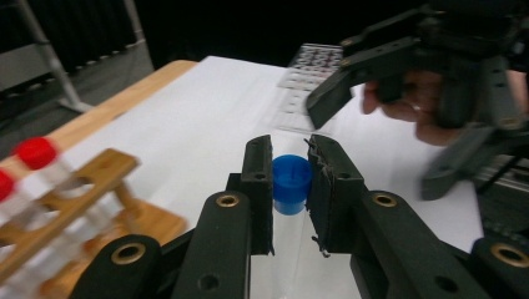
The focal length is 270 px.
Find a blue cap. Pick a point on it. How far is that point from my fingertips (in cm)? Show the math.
Where the fingertips would meet: at (287, 167), depth: about 11.4 cm
Blue cap: at (292, 171), depth: about 9.3 cm
Ahead = object depth - fingertip depth = 9.3 - 11.4 = -2.1 cm
Right of the fingertips: about 0.0 cm
Down from the fingertips: about 0.0 cm
Straight-line distance = sqrt(ahead^2 + right^2 + down^2) = sqrt((-2.1)^2 + 0.0^2 + 0.0^2) = 2.1 cm
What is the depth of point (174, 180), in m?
0.33
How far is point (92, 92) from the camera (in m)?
1.79
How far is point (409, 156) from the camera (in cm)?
35.0
